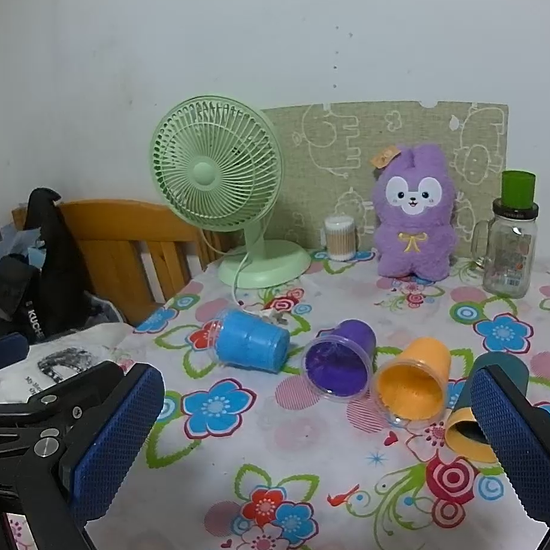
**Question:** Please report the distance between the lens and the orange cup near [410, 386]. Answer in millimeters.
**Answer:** Roughly 367 millimeters.

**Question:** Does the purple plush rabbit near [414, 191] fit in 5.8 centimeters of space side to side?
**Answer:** No.

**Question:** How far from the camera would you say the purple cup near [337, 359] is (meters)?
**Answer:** 0.422 meters from the camera.

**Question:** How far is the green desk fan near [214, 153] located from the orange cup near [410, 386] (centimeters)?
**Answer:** Somewhere around 39.3 centimeters.

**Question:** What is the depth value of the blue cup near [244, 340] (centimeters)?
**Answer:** It's 40.6 centimeters away.

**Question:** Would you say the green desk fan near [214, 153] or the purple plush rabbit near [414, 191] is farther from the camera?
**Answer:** The purple plush rabbit sits farther back.

